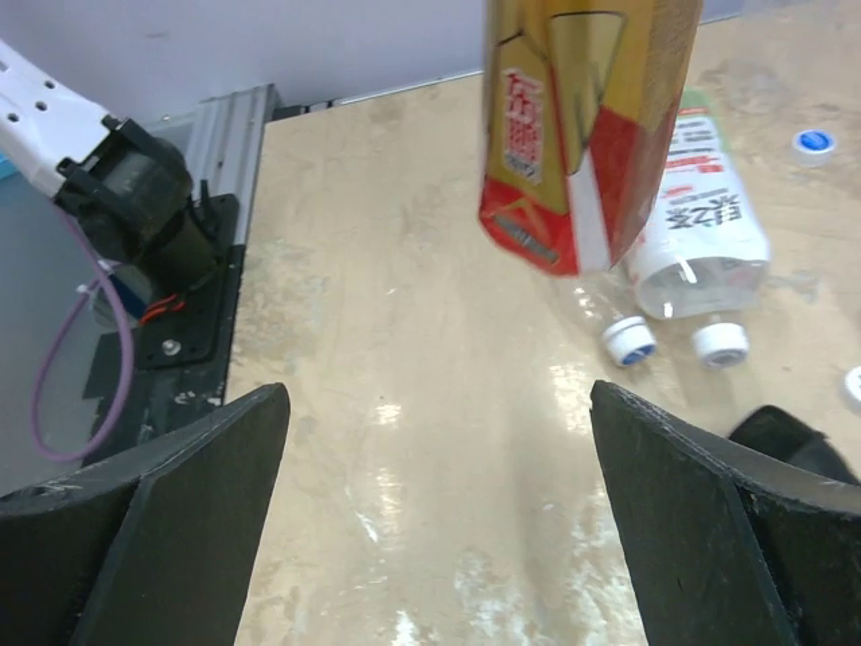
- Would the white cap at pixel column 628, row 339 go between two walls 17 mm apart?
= No
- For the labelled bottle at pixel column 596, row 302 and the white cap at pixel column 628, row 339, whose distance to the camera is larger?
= labelled bottle
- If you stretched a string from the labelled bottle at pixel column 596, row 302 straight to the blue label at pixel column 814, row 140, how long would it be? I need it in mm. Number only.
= 239
